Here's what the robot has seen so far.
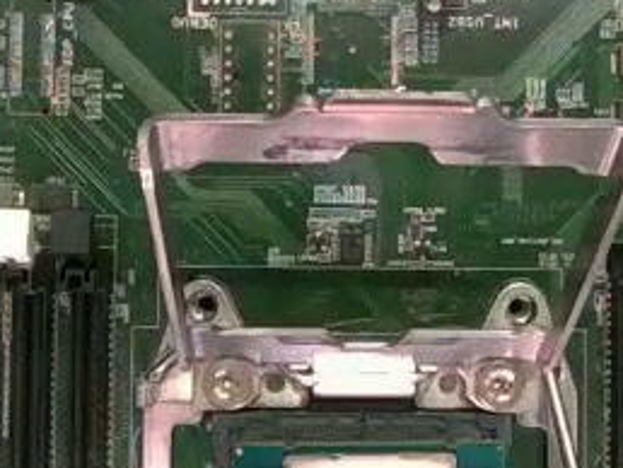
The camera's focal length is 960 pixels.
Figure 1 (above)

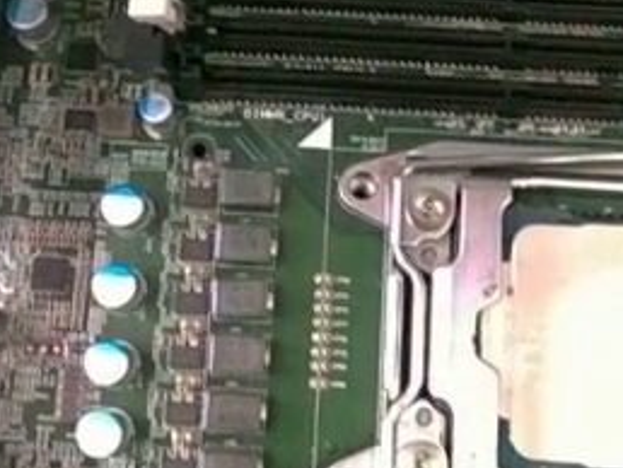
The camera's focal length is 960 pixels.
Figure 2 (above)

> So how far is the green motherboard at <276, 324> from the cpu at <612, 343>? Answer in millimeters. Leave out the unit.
62
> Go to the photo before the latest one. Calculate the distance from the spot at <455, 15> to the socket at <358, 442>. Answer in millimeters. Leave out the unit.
77
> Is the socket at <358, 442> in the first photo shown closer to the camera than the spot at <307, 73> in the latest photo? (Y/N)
Y
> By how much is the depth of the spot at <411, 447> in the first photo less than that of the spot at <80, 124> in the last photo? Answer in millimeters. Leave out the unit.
27
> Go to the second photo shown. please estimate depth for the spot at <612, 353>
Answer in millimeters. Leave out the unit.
174
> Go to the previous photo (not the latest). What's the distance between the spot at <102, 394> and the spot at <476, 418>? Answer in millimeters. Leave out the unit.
65
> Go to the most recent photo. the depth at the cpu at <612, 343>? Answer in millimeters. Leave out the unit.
174
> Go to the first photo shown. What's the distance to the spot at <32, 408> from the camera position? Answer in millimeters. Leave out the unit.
167
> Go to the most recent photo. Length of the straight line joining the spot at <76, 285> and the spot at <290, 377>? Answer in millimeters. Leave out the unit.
44
